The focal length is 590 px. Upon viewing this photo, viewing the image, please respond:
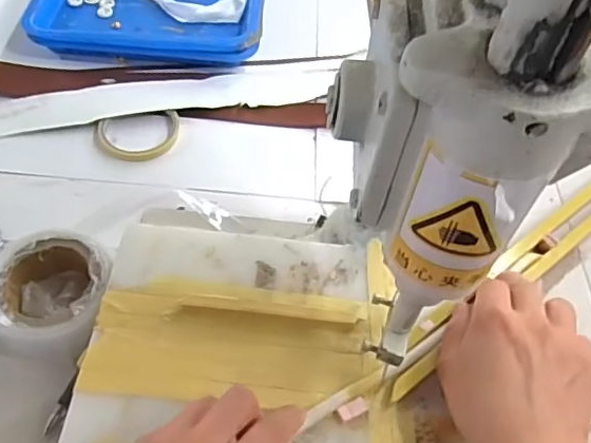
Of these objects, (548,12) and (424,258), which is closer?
(548,12)

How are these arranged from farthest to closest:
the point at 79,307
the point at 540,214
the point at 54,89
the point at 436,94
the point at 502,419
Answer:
the point at 54,89
the point at 540,214
the point at 79,307
the point at 502,419
the point at 436,94

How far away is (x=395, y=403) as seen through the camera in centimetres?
42.0

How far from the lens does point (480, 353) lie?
0.377 m

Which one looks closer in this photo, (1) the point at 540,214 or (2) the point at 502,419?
(2) the point at 502,419

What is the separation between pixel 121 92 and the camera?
0.638 metres

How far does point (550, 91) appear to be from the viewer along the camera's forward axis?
0.215 m

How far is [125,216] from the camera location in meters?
0.563

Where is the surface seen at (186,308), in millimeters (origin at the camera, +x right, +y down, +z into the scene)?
(-83, 65, 445)

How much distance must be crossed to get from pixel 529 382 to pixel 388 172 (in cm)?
17.2

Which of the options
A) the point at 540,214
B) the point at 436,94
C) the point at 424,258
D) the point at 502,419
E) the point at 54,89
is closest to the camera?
the point at 436,94

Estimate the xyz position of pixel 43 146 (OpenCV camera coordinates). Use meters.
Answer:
(-0.265, -0.079, 0.594)

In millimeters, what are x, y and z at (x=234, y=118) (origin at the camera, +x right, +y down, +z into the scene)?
(-69, -116, 648)

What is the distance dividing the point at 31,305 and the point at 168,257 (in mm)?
130

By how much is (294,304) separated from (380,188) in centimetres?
19.3

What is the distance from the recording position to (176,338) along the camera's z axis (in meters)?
0.432

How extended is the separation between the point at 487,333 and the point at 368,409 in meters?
0.098

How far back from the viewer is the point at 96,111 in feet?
2.029

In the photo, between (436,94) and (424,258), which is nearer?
(436,94)

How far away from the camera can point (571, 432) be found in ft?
1.172

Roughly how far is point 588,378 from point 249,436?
0.204 meters

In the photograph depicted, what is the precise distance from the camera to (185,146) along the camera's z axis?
621 millimetres

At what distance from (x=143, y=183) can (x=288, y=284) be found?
0.696ft
